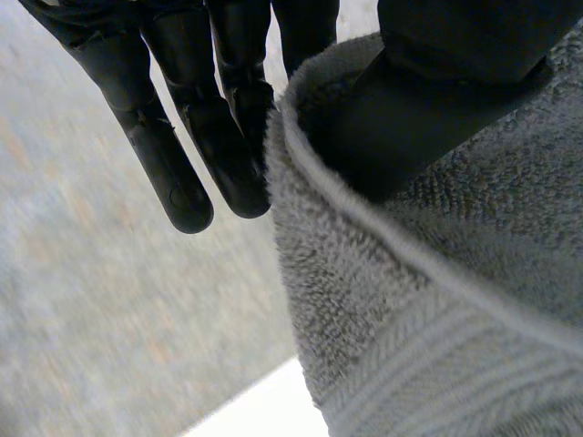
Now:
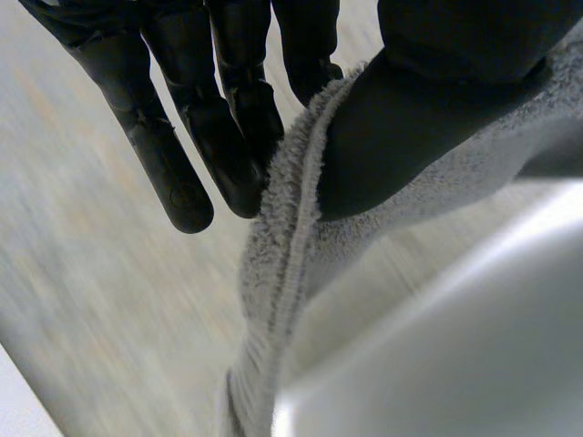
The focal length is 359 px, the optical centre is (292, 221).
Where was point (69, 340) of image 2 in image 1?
[19, 358]
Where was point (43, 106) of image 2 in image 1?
[16, 146]
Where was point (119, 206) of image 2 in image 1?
[79, 239]
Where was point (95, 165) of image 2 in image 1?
[60, 202]
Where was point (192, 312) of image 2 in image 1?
[137, 336]
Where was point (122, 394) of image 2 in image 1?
[65, 408]
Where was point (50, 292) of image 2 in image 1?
[6, 313]
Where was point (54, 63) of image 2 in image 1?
[31, 110]
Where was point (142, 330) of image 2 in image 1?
[90, 351]
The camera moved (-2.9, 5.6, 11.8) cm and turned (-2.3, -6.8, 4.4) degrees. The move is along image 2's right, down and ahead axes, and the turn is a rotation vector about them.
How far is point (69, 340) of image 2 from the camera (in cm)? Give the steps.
Same point in image 1: (19, 358)
Lens distortion: small
Without the rotation = (19, 358) rotated by (2.3, 6.8, -4.4) degrees = (94, 349)
Disparity in x = 94 - 69 = 25 px
Pixels from centre = 94 - 292 = -198 px
Depth = (focal length * move right - pixels from centre * move ahead) / disparity = (359 * (-2.9) - (-198) * 11.8) / 25 = (-1041.1 - (-2336.4)) / 25 = 1295.3 / 25 = 51.8 cm
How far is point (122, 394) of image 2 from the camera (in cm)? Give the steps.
Same point in image 1: (65, 408)
Lens distortion: small
Without the rotation = (65, 408) rotated by (2.3, 6.8, -4.4) degrees = (137, 393)
Disparity in x = 137 - 122 = 15 px
Pixels from centre = 137 - 292 = -155 px
Depth = (focal length * move right - pixels from centre * move ahead) / disparity = (359 * (-2.9) - (-155) * 11.8) / 15 = (-1041.1 - (-1829)) / 15 = 787.9 / 15 = 52.5 cm
